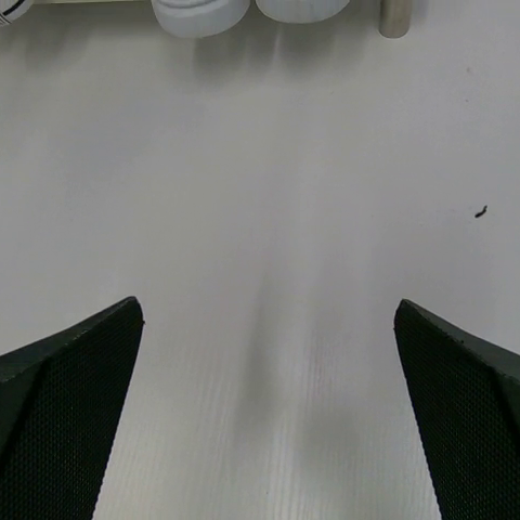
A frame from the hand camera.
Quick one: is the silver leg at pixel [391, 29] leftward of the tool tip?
no
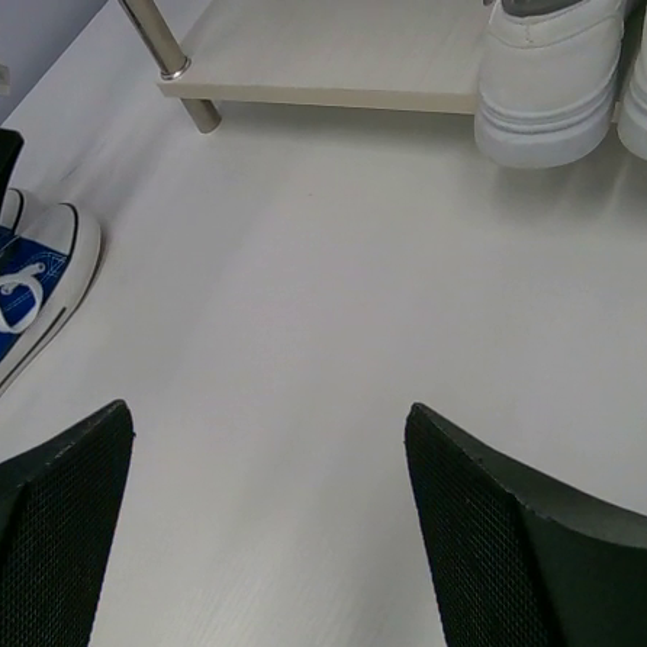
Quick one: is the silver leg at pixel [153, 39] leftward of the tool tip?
yes
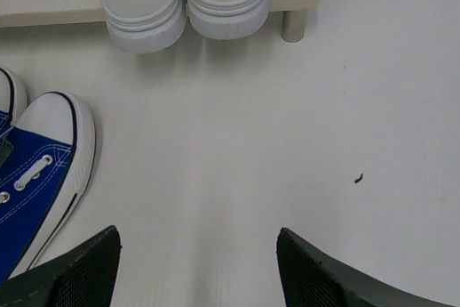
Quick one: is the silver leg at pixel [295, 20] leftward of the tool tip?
no
